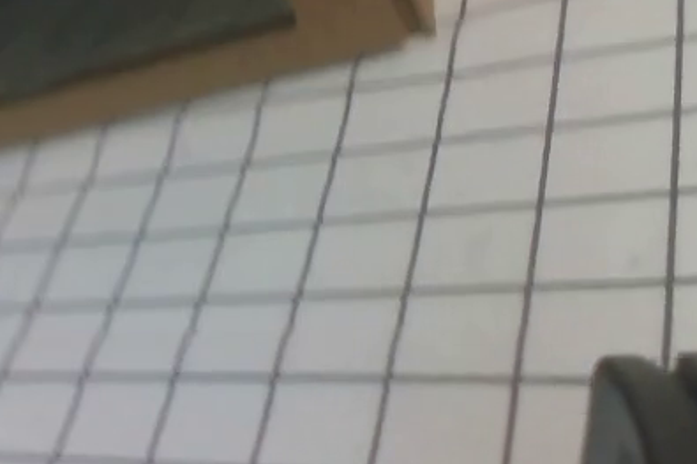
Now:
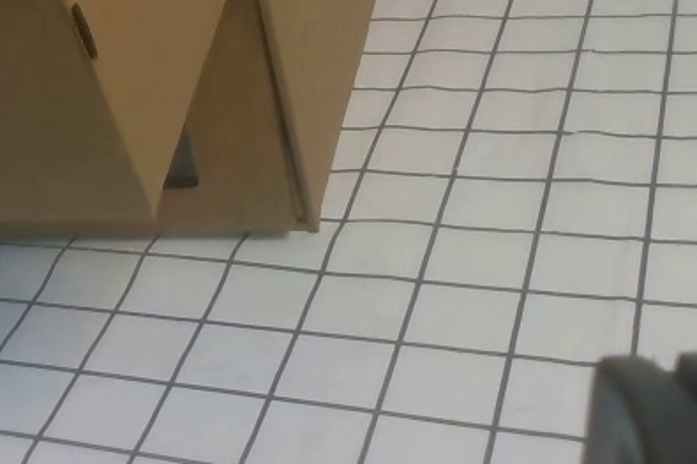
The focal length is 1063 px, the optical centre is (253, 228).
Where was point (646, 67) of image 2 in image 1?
out of view
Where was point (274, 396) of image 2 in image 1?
[427, 213]
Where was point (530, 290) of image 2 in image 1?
[685, 36]
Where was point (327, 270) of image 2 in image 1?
[455, 71]
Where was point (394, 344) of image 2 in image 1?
[544, 132]
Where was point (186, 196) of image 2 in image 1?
[287, 36]
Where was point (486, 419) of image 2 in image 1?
[662, 184]
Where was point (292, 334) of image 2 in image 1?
[431, 147]
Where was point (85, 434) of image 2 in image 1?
[245, 291]
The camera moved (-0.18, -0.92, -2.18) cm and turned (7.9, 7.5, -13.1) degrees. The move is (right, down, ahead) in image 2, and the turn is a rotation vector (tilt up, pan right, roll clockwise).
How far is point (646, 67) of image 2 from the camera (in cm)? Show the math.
In image 1: out of view, so can't triangulate
Estimated depth ≈ 59.1 cm
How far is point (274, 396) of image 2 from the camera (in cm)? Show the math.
In image 1: (427, 213)
Lens distortion: small
Without the rotation = (427, 213) rotated by (-7.9, -7.5, 13.1) degrees = (270, 382)
Parallax in y = 382 - 396 = -14 px
Pixels from centre = 382 - 228 = 154 px
Depth = (focal length · move down - pixels from centre · move ahead) / parallax = (1063 · (-0.92) - 154 · (-2.18)) / (-14) = (-977.96 - (-335.72)) / (-14) = -642.24 / (-14) = 45.9 cm
